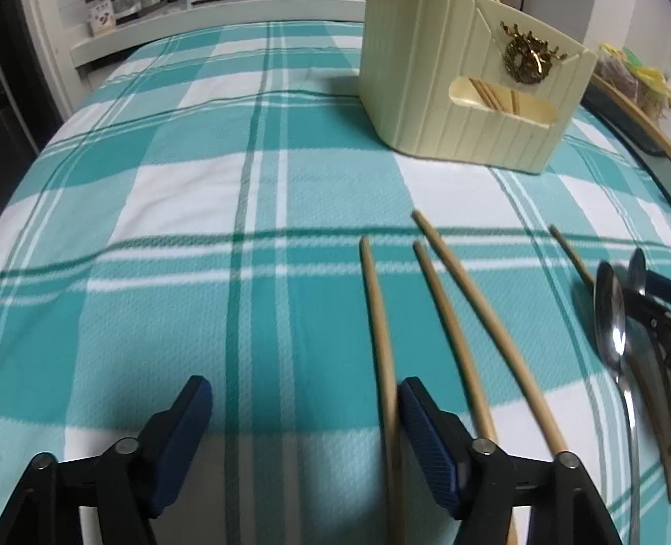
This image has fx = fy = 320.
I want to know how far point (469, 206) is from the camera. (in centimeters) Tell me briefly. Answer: Roughly 18.6 cm from the viewpoint.
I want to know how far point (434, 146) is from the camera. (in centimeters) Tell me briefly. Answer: Roughly 20.2 cm from the viewpoint.
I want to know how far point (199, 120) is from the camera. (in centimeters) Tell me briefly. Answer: Roughly 22.3 cm from the viewpoint.
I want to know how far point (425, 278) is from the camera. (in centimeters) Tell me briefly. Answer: Roughly 15.1 cm from the viewpoint.
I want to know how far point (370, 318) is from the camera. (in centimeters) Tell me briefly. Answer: Roughly 13.6 cm from the viewpoint.
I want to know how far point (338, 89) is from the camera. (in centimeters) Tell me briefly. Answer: Roughly 26.7 cm from the viewpoint.
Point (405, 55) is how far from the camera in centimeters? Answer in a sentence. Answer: It's about 15.7 cm away.
